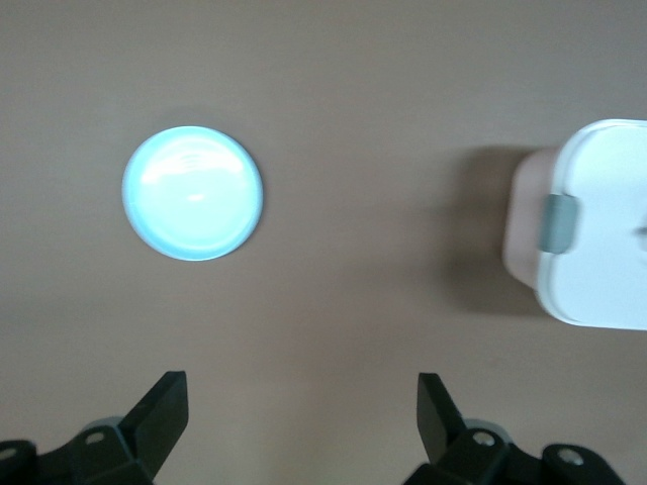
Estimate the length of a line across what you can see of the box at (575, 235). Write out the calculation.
True size ≈ 21.7 cm
Opposite edges: (575, 134), (575, 323)
Apparent size = 323 − 134 = 189 px
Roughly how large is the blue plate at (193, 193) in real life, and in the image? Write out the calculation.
True size ≈ 19.1 cm
Opposite edges: (122, 193), (262, 193)
Apparent size = 262 − 122 = 140 px
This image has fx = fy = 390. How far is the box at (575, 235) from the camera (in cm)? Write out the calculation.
Depth = focal length × true size / apparent size = 390 × 21.7 / 189 = 44.8 cm
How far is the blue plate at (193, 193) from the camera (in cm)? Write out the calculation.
Depth = focal length × true size / apparent size = 390 × 19.1 / 140 = 53.2 cm
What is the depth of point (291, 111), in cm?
54.7
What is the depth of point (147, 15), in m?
0.517
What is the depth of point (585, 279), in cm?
44.8
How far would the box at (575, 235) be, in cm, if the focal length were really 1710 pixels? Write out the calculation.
Depth = focal length × true size / apparent size = 1710 × 21.7 / 189 = 196.3 cm
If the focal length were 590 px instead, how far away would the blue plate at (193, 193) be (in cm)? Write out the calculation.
Depth = focal length × true size / apparent size = 590 × 19.1 / 140 = 80.5 cm
